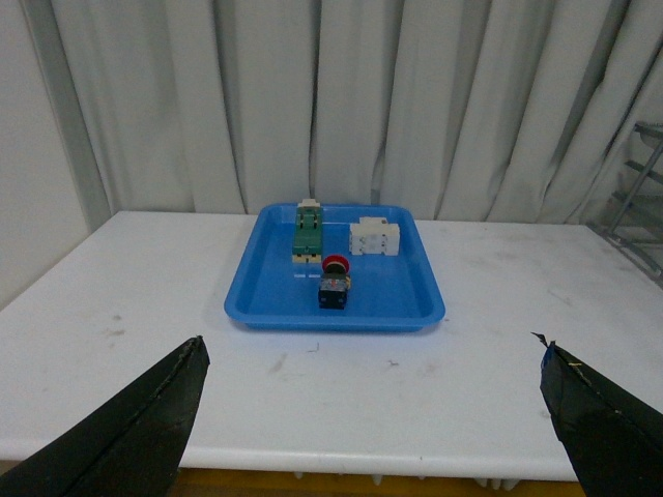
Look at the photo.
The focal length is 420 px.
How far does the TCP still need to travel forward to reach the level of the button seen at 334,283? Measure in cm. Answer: 35.7 centimetres
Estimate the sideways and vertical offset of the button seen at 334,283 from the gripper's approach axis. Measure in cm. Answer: Left: 0.5 centimetres and down: 22.3 centimetres
